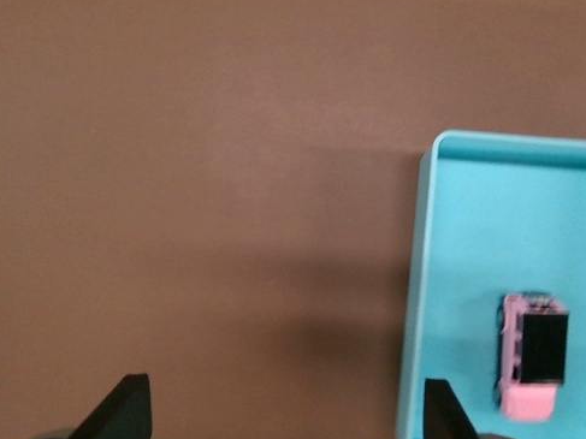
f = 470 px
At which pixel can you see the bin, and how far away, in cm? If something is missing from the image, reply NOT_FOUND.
[416, 291], 40.0 centimetres

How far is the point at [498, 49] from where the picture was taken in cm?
About 44.5 centimetres.

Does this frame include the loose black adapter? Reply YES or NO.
NO

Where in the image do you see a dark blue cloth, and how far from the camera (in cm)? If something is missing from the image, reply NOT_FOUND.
NOT_FOUND

